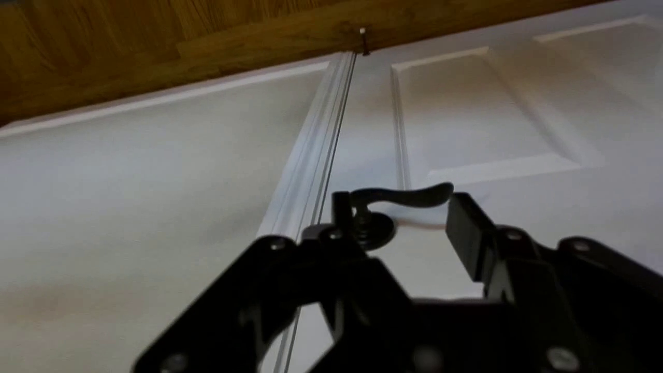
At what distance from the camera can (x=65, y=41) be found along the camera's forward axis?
1410mm

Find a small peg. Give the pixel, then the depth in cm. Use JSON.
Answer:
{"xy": [365, 44], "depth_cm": 128.9}

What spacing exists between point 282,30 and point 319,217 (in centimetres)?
101.2

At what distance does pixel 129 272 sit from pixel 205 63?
1.080 meters

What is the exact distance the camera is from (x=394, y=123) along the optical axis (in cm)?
71.6

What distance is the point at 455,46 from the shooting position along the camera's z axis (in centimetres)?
109.2

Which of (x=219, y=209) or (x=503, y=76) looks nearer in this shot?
(x=219, y=209)

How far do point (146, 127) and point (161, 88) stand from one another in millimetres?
440

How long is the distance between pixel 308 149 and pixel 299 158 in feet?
0.113

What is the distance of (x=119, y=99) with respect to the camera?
1508 mm

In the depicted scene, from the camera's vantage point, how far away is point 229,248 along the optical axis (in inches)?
19.51

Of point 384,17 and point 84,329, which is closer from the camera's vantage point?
point 84,329

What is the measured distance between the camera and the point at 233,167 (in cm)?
71.4

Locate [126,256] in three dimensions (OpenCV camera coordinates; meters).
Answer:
(-0.294, 0.097, 0.538)

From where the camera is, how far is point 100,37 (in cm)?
138.7

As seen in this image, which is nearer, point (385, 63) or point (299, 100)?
point (299, 100)

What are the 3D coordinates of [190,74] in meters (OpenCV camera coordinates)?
(-0.537, -0.424, 1.424)

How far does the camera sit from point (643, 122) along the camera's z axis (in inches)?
20.51
